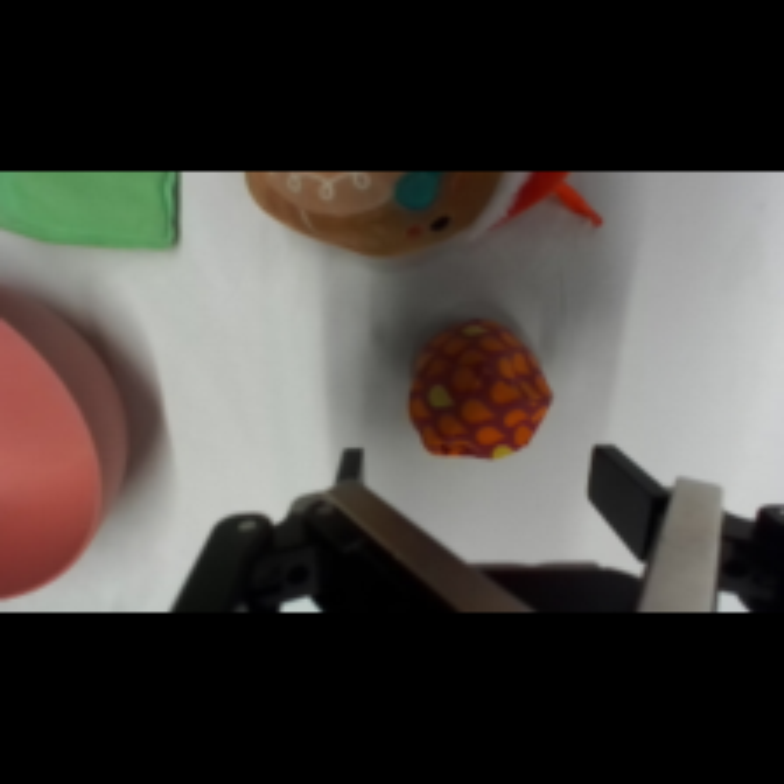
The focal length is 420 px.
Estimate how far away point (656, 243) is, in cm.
21.2
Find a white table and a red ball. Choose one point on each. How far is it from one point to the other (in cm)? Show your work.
White table: at (264, 351), depth ~ 23.2 cm
Red ball: at (481, 390), depth ~ 17.9 cm
Offset in the image plane ~ 11.0 cm
Depth offset = 23.2 - 17.9 = 5.3 cm
Distance = sqrt(offset in the image plane**2 + depth offset**2) = sqrt(11.0**2 + 5.3**2) = 12.2 cm
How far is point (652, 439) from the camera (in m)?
0.247
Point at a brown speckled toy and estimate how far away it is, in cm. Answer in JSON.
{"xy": [369, 208], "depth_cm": 14.6}
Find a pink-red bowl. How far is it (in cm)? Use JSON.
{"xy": [43, 446], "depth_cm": 25.0}
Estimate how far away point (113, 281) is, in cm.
22.1
